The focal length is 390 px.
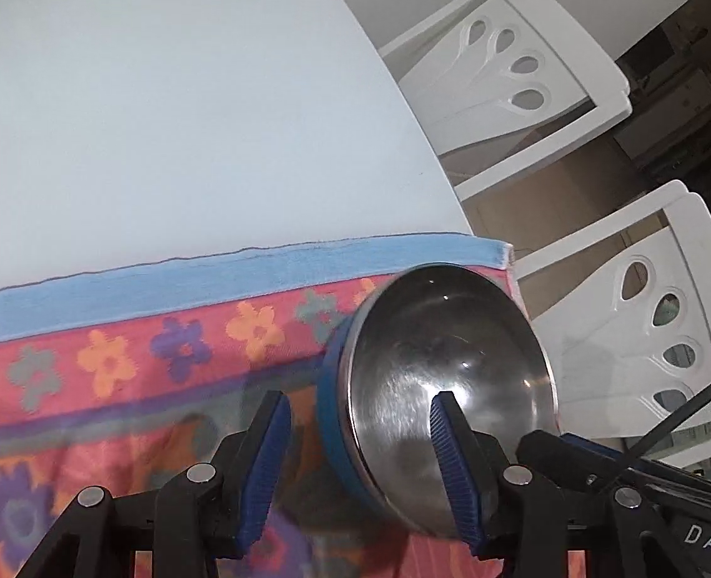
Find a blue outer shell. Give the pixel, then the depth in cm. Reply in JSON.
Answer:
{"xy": [332, 413], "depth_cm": 12.6}

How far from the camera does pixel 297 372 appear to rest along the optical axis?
0.186 metres

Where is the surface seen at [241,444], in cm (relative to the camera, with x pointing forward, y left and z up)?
(9.0, 2.9, -4.0)

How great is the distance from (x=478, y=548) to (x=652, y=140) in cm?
546.8

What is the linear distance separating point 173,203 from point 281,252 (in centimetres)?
7.0

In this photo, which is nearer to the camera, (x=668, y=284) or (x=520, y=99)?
(x=668, y=284)

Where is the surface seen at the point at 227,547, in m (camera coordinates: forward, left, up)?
(0.061, 0.026, -0.051)

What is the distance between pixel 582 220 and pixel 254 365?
9.001ft

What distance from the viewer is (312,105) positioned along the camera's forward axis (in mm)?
286

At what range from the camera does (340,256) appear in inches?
8.94

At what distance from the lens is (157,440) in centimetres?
14.2

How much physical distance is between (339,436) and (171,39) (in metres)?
0.331

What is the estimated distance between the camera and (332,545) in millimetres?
156

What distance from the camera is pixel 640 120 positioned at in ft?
11.265

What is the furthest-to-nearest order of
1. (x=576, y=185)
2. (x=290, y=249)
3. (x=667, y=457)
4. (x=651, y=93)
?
1. (x=651, y=93)
2. (x=576, y=185)
3. (x=667, y=457)
4. (x=290, y=249)

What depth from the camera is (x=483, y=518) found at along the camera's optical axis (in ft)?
0.219

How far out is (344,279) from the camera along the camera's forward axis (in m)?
0.221

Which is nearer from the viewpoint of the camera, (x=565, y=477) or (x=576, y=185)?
(x=565, y=477)
